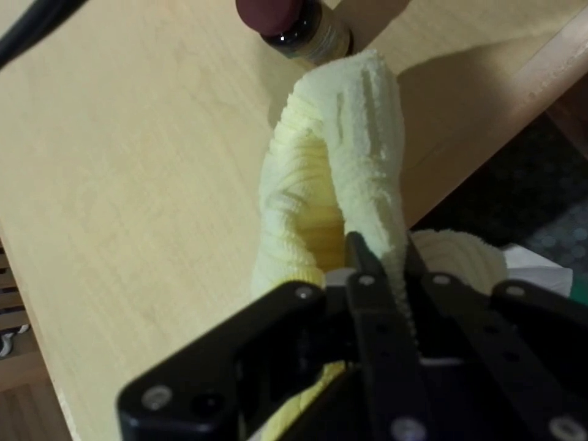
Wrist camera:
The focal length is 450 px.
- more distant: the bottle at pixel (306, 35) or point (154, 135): Point (154, 135).
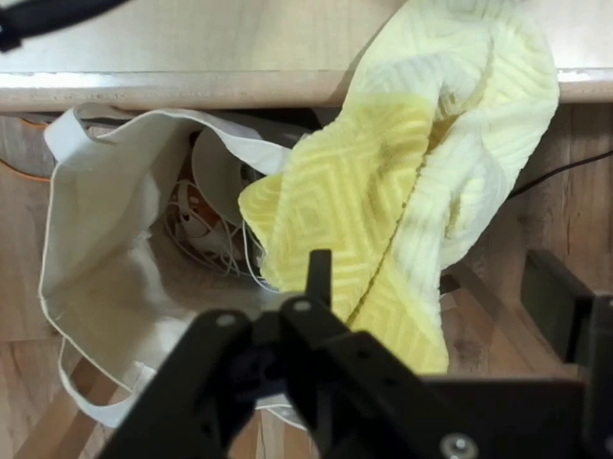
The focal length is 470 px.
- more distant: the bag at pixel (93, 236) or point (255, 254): Point (255, 254).
